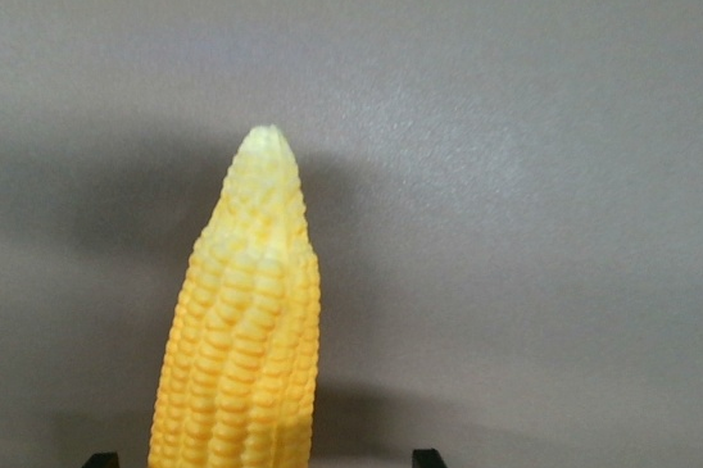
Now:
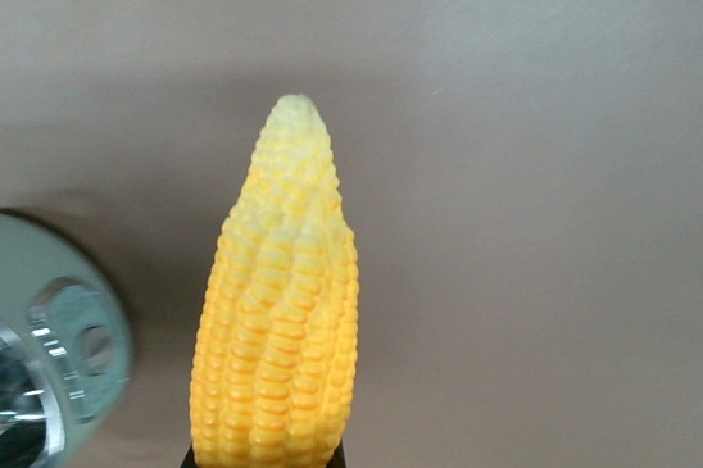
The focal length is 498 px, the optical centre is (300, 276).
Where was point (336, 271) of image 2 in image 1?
moved
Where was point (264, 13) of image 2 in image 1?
out of view
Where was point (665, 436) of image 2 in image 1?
out of view
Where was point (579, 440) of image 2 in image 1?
out of view
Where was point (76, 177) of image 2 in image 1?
out of view
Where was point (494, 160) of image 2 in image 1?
[6, 244]
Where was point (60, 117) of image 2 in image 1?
out of view
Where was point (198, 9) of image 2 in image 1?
out of view
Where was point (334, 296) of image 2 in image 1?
moved
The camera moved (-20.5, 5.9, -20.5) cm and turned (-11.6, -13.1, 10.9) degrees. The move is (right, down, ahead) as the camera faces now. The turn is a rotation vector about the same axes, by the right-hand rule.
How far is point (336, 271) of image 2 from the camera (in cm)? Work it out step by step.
In image 1: it moved, so can't triangulate
Estimated depth ~ 12.9 cm
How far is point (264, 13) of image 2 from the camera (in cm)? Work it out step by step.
In image 1: out of view, so can't triangulate
Estimated depth ~ 35.9 cm
